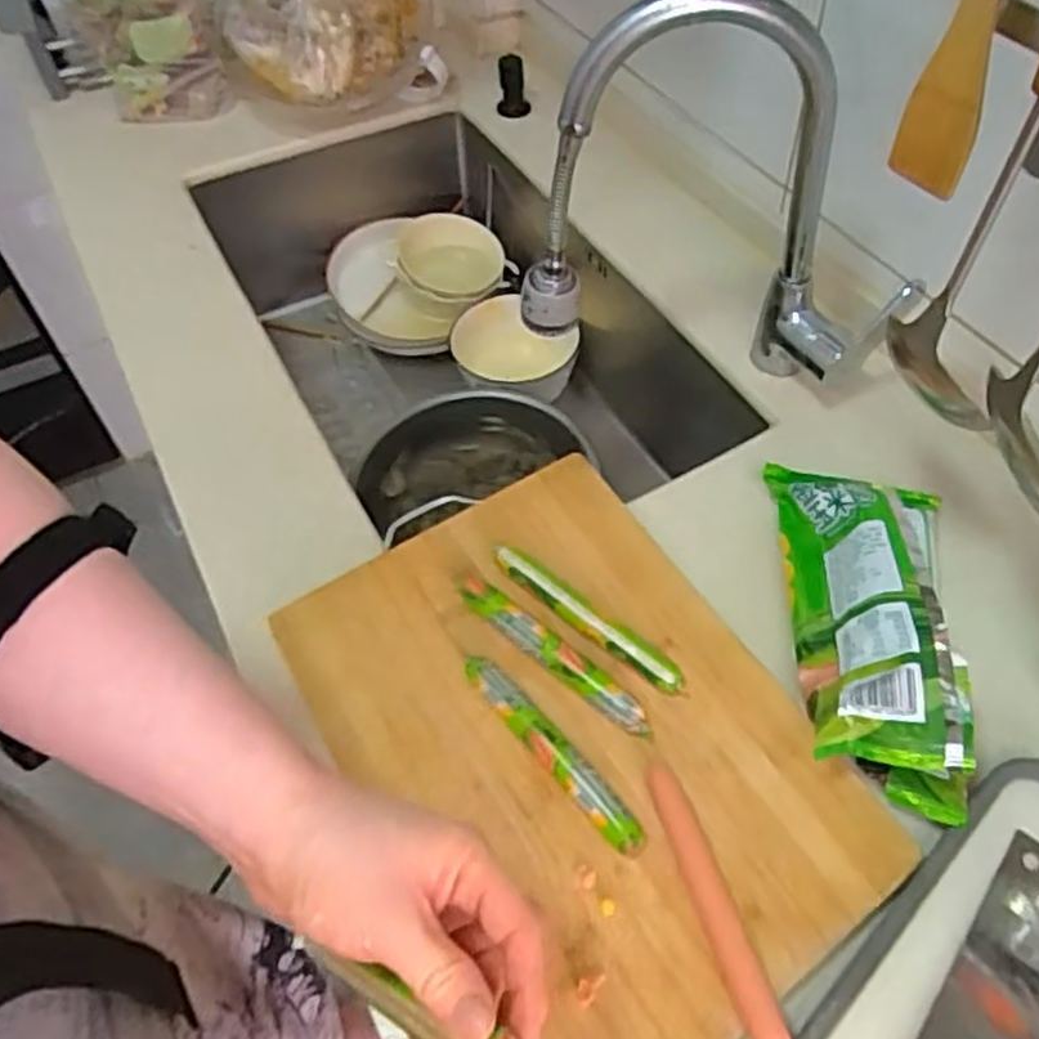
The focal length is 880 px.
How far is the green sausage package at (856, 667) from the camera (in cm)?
57.7
